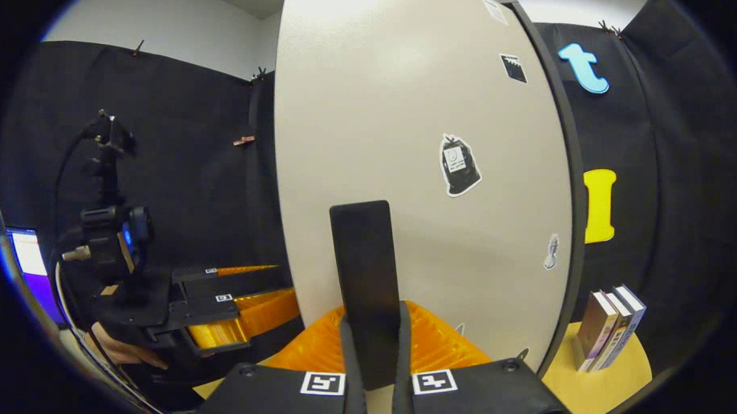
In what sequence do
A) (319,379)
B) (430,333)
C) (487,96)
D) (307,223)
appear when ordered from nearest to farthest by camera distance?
(319,379) < (430,333) < (307,223) < (487,96)

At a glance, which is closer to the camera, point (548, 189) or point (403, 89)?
point (403, 89)

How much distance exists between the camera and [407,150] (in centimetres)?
17.3

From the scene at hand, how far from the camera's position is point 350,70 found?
0.160m

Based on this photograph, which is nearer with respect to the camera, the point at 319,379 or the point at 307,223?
the point at 319,379

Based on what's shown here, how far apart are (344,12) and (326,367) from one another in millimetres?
268

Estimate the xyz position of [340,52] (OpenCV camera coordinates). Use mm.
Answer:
(-22, -129, 157)

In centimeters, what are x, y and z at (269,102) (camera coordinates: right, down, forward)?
(-46.2, -54.2, 103.3)

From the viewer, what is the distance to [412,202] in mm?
174

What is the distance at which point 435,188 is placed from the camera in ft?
0.592

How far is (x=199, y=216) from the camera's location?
85.4 cm

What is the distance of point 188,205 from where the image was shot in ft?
2.683

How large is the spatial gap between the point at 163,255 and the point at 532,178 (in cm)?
107.4

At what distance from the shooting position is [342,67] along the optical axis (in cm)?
15.8

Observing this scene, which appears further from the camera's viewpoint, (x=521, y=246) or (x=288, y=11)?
(x=521, y=246)

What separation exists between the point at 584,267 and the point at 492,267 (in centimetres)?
77.7

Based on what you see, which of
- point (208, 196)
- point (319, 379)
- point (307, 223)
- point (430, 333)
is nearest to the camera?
point (319, 379)

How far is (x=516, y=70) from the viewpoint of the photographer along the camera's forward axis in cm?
22.0

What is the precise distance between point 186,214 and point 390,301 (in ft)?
3.222

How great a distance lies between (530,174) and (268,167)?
102.1cm

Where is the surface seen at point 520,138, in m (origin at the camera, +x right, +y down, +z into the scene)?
(0.153, -0.075, 0.216)

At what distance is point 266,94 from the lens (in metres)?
1.039

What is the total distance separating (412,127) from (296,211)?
4.12 inches
